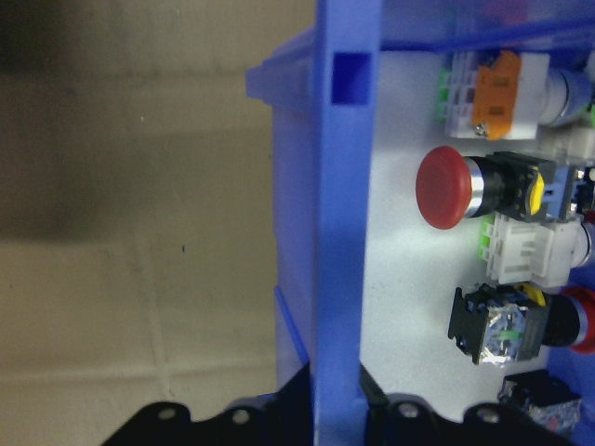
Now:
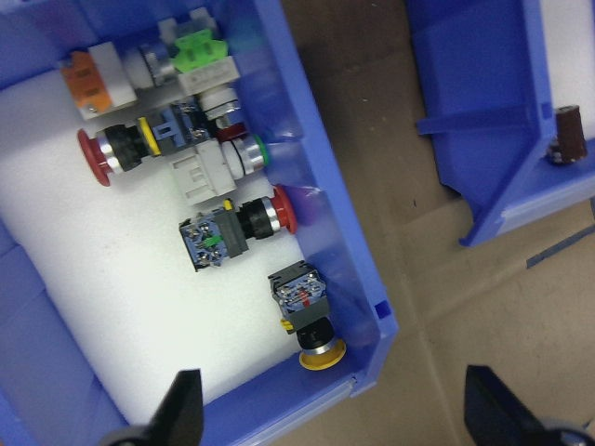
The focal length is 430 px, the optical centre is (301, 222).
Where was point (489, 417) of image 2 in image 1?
on the gripper
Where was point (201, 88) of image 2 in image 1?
out of view
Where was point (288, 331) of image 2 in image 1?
out of view
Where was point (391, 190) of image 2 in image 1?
[157, 237]
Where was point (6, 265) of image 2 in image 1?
out of view
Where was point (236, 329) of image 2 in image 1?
out of view
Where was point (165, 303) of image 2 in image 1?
out of view
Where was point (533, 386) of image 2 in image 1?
out of view
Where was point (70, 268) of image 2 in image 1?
out of view
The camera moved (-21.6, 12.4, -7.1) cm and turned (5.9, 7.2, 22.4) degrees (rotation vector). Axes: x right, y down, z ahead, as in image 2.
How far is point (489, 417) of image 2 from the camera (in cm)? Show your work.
Same point in image 1: it moves with the camera, so can't triangulate
Depth ≈ 12.7 cm
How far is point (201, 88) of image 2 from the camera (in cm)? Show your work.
Same point in image 1: out of view, so can't triangulate
Depth ≈ 27.3 cm
